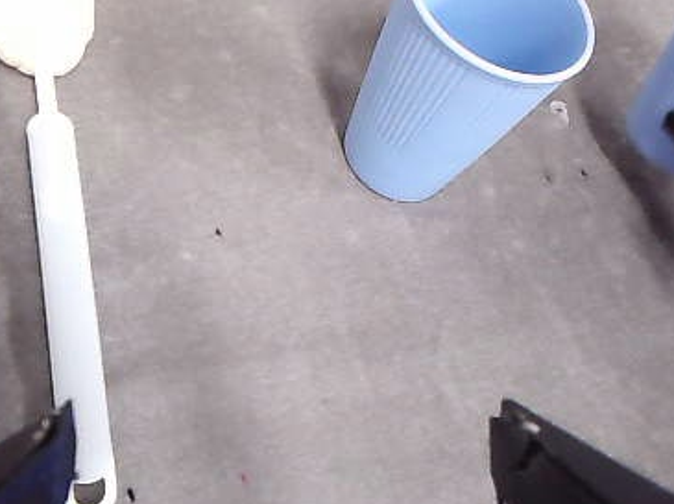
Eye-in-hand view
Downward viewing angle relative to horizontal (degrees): 53
